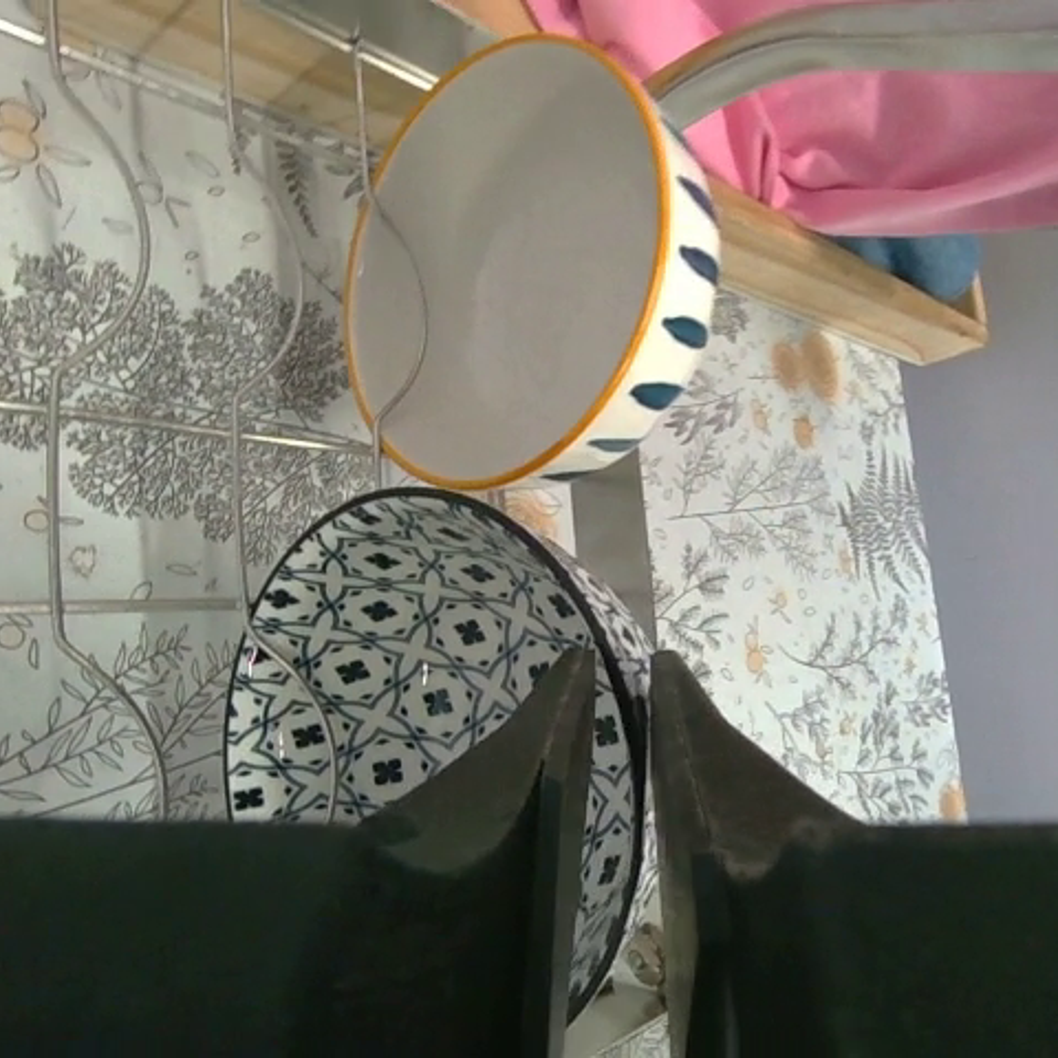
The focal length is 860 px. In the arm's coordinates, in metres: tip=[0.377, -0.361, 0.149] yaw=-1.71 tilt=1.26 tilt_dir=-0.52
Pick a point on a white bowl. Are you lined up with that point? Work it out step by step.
White bowl: pixel (549, 208)
Spot straight below the gripper: (614, 646)
Offset right in the image ≈ 0.023 m, ignoring height (the point only appears left of the landing spot because of the viewpoint)
Offset up in the image ≈ 0.115 m
Image right, in the arm's axes = (cos(yaw), sin(yaw)) = (cos(-1.71), sin(-1.71)) = (-0.139, -0.990)
Image up, in the arm's axes = (-sin(yaw), cos(yaw)) = (0.990, -0.139)
Move = offset right · image right + offset up · image up = 0.023 · (-0.139, -0.990) + 0.115 · (0.990, -0.139) = (0.111, -0.039) m
New position = tip + move = (0.377, -0.361) + (0.111, -0.039) = (0.488, -0.400) m
Length of the move = √(0.111² + (-0.039)²) = 0.118 m
Lined up (within 0.02 m)? 0.118 ≥ 0.02, so no
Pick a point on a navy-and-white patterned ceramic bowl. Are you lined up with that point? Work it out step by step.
Navy-and-white patterned ceramic bowl: pixel (422, 611)
Spot straight below the gripper: (614, 646)
Offset right in the image ≈ 0.006 m, ignoring height (the point only appears left of the landing spot because of the viewpoint)
Offset up in the image ≈ 0.012 m
Image right, in the arm's axes = (cos(yaw), sin(yaw)) = (cos(-1.71), sin(-1.71)) = (-0.139, -0.990)
Image up, in the arm's axes = (-sin(yaw), cos(yaw)) = (0.990, -0.139)
Move = offset right · image right + offset up · image up = 0.006 · (-0.139, -0.990) + 0.012 · (0.990, -0.139) = (0.011, -0.008) m
New position = tip + move = (0.377, -0.361) + (0.011, -0.008) = (0.388, -0.369) m
Length of the move = √(0.011² + (-0.008)²) = 0.014 m
Lined up (within 0.02 m)? 0.014 < 0.02, so yes
